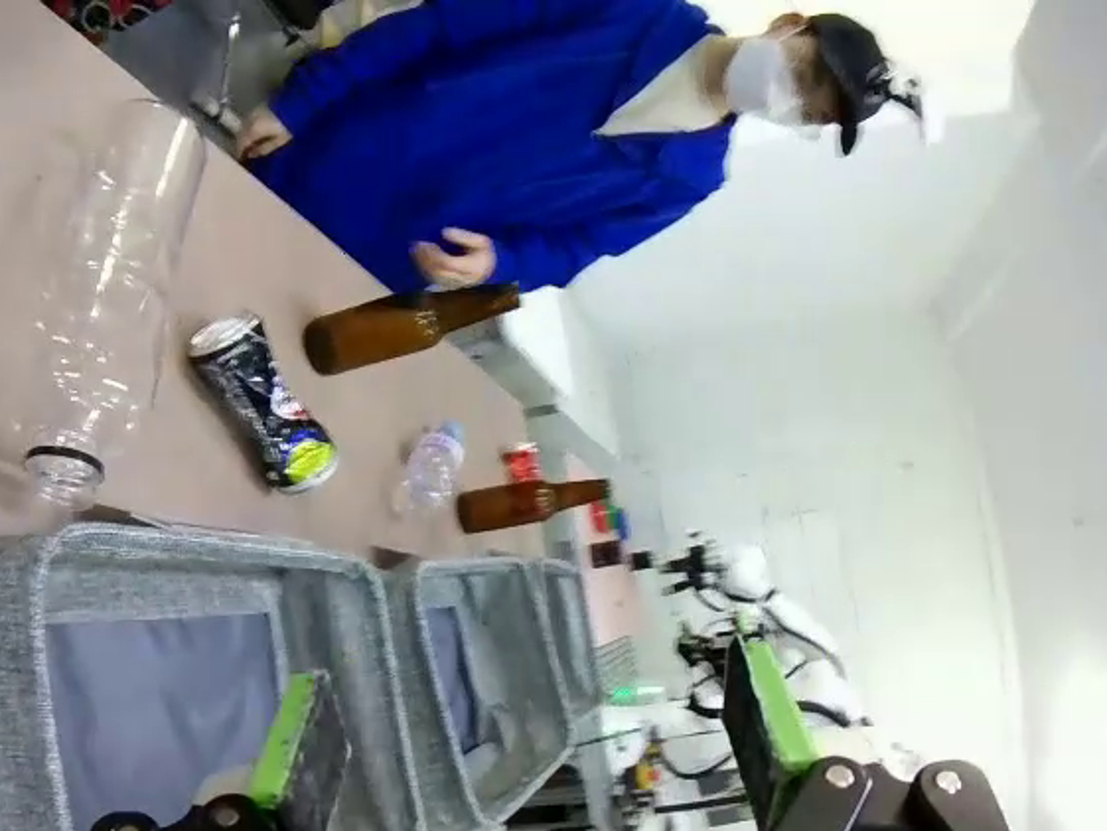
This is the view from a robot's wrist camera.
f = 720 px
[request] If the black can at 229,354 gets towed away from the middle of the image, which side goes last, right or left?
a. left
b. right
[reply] b. right
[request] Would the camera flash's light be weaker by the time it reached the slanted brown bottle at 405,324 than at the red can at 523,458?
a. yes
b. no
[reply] b. no
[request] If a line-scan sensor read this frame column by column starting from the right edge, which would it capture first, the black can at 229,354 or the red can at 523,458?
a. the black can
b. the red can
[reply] b. the red can
